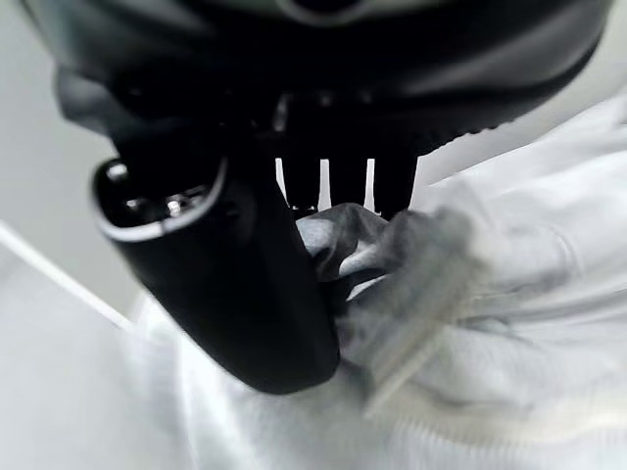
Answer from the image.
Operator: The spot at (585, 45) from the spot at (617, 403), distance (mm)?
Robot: About 140 millimetres apart.
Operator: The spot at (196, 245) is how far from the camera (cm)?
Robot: Looks like 5.8 centimetres.
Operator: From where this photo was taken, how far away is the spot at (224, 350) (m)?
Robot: I'd estimate 0.077 metres.
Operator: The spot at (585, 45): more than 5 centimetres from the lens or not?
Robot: yes
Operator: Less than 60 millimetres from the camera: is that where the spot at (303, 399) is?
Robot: no
